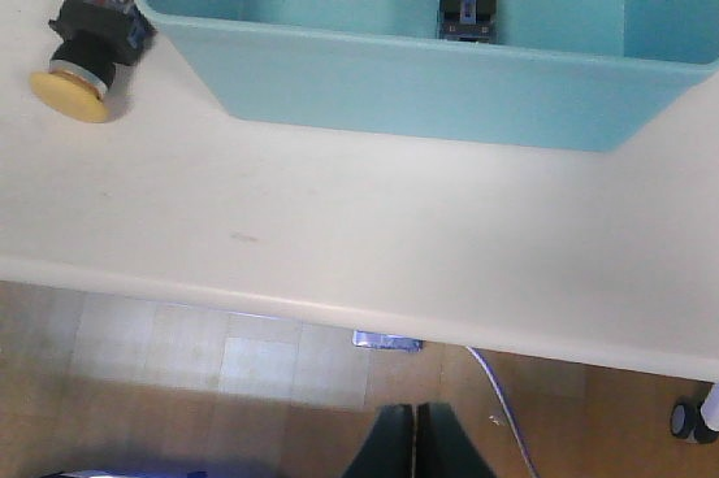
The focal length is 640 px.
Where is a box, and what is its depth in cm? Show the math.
Location: (429, 78)
Endpoints: (199, 75), (707, 75)
Size in pixels = 707 - 199 = 508 px
True size ~ 21.7 cm
Distance = focal length * true size / size in pixels = 640 * 21.7 / 508 = 27.3 cm
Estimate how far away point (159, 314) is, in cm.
107.3
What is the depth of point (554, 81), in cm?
26.9
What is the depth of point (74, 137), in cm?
34.3
